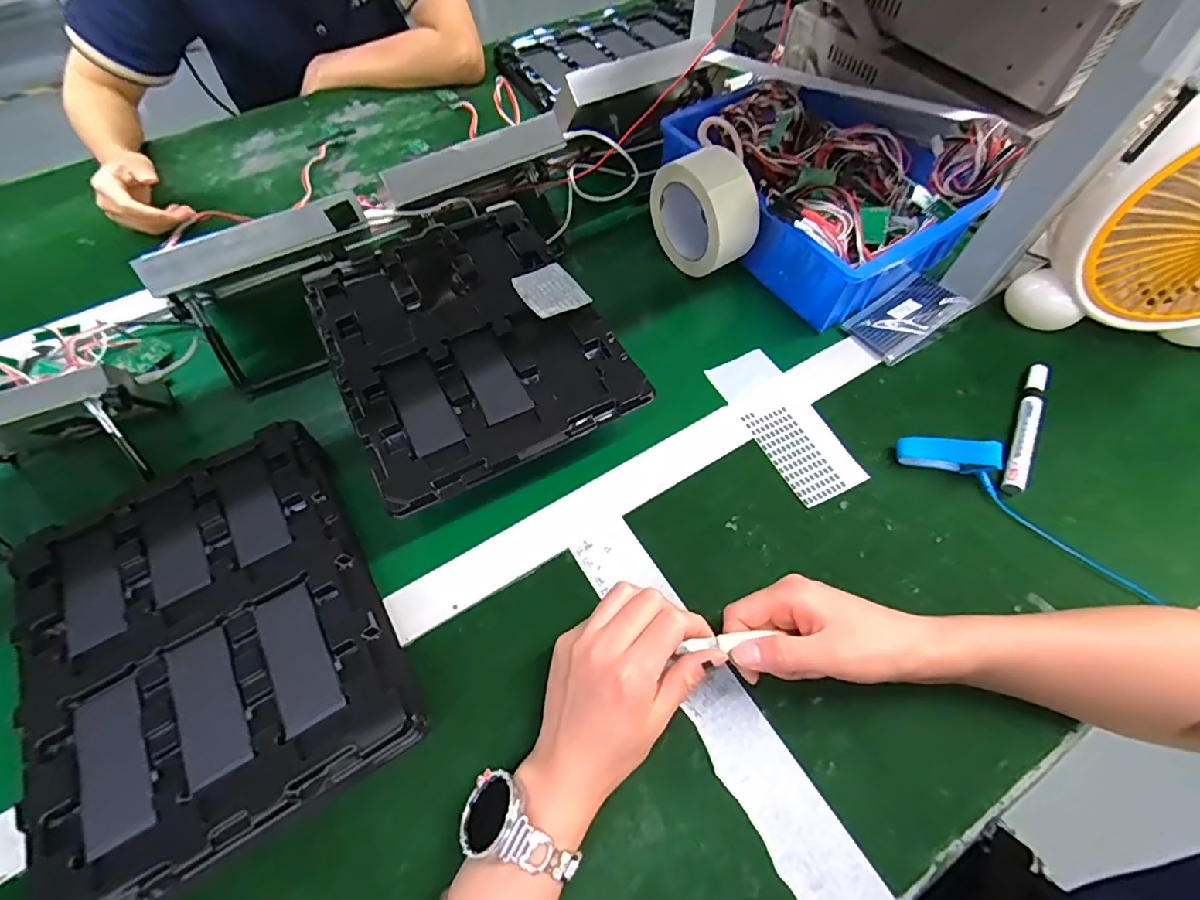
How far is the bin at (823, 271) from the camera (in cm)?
55.7
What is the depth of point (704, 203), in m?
0.507
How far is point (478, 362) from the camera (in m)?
0.442
